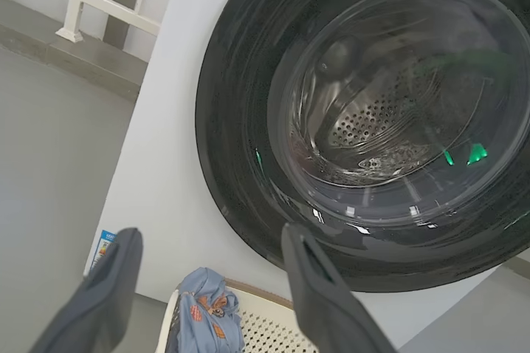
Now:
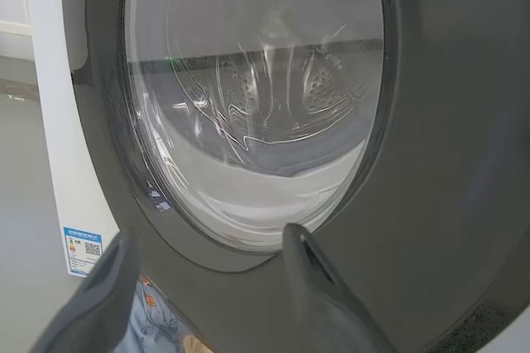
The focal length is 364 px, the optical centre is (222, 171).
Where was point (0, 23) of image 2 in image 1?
out of view
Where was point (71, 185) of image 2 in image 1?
[133, 190]
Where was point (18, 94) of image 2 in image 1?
out of view
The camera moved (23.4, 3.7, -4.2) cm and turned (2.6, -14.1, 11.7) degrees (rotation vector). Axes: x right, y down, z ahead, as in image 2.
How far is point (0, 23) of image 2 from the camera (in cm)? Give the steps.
In image 1: out of view, so can't triangulate
Estimated depth ~ 114.0 cm
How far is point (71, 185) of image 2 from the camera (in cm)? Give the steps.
In image 1: (133, 190)
Lens distortion: small
Without the rotation = (133, 190) rotated by (-2.6, 14.1, -11.7) degrees = (231, 214)
Disparity in x = 231 - 71 = 160 px
Pixels from centre = 231 - 222 = 9 px
Depth = (focal length * move right - pixels from centre * move ahead) / disparity = (364 * 23.4 - 9 * (-4.2)) / 160 = (8517.6 - (-37.8)) / 160 = 8555.4 / 160 = 53.5 cm
